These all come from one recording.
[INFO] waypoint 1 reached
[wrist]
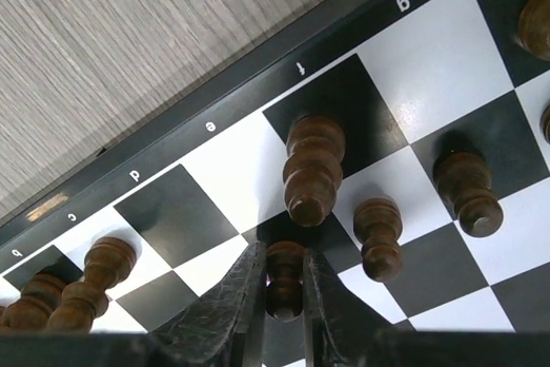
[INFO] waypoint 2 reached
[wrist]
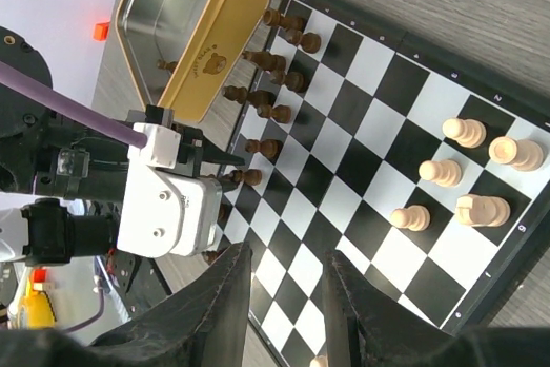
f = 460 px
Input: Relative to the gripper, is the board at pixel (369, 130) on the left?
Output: no
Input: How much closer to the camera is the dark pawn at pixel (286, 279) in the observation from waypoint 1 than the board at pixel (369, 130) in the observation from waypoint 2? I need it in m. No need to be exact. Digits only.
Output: 0.18
